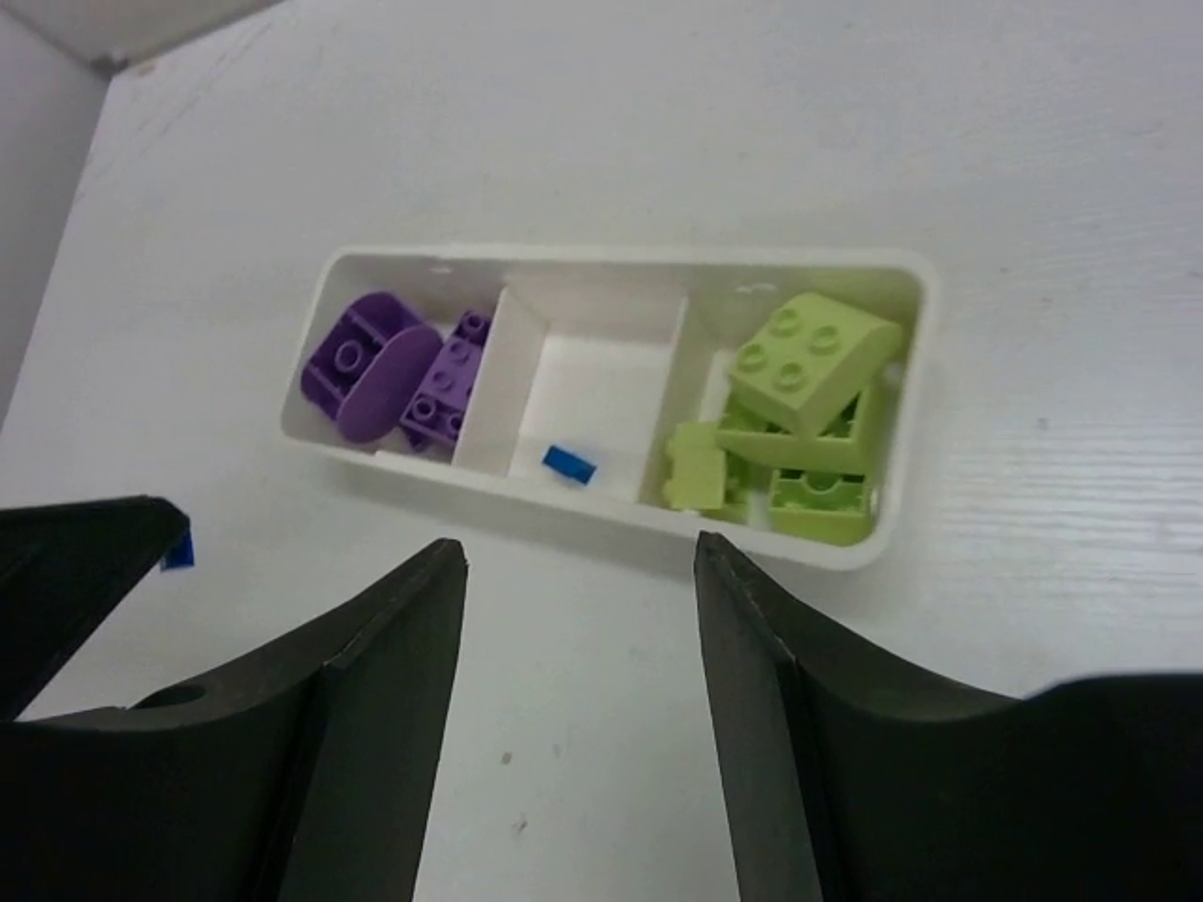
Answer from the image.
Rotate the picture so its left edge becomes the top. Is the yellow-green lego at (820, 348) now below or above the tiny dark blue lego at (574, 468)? below
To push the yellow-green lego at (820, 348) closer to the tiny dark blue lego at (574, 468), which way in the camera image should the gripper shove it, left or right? left
